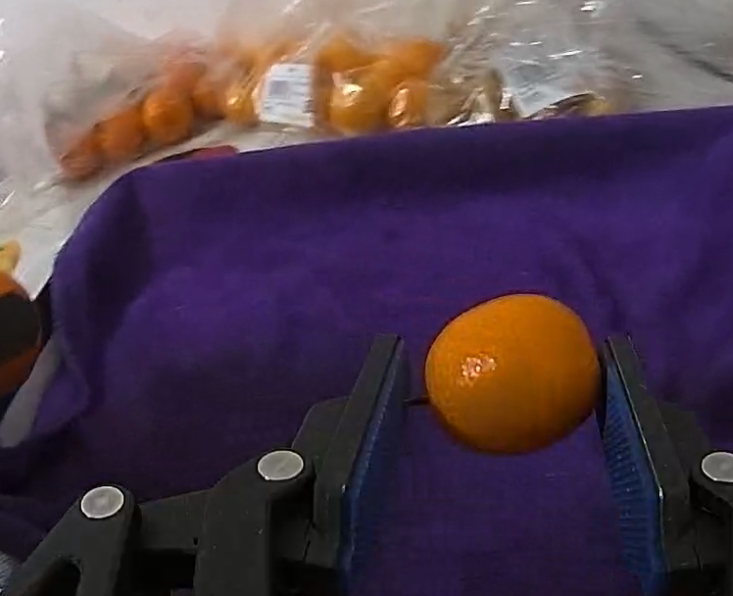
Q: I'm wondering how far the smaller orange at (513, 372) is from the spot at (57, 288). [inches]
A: 9.4 inches
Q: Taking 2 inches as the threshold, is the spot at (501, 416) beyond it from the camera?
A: Yep
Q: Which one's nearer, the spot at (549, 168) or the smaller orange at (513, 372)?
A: The smaller orange at (513, 372)
